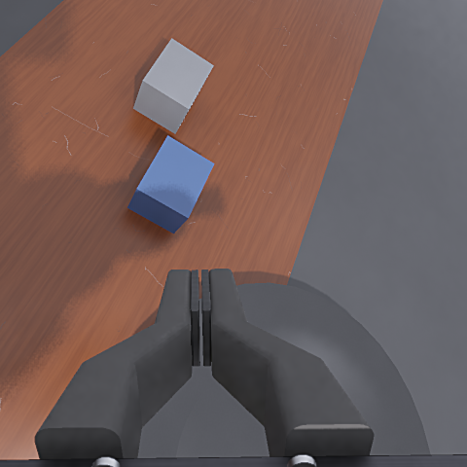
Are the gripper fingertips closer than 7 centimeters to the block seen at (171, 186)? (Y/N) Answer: N
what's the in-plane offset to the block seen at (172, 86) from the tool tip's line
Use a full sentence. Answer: To point right at the block seen at (172, 86), I need to shift 1.8 centimeters left and 6.3 centimeters up.
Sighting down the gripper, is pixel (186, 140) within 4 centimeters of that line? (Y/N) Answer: Y
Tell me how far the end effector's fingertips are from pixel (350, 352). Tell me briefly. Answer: Straight-line range from the fingertips to pixel (350, 352): 18.0 centimeters.
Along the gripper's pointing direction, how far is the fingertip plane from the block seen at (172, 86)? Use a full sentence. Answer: Depth-wise, along the approach, the block seen at (172, 86) lies in front of the fingers by 16.9 centimeters.
